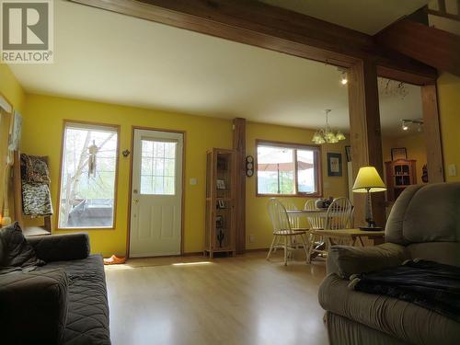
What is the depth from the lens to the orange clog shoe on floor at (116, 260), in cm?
403.7
